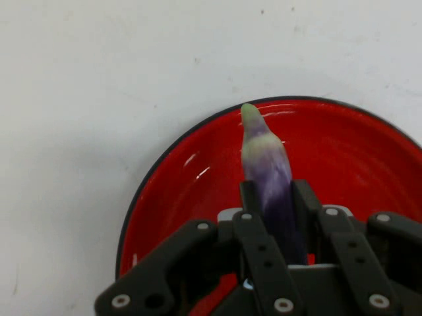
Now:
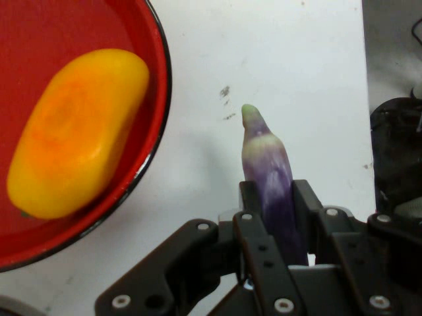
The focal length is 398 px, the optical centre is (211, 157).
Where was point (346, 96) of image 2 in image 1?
out of view
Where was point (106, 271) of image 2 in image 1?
out of view
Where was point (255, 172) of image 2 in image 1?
moved
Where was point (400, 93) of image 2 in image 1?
out of view
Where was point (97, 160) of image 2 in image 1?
out of view
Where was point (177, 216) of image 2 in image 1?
out of view
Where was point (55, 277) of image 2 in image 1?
out of view
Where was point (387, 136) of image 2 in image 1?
out of view
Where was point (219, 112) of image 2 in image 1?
out of view
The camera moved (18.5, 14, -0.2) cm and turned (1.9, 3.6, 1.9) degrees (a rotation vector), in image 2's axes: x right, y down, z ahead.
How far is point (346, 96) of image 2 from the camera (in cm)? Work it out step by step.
In image 1: out of view, so can't triangulate
Depth by eye ≈ 29.1 cm
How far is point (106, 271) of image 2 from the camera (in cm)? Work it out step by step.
In image 1: out of view, so can't triangulate
Depth by eye ≈ 27.5 cm
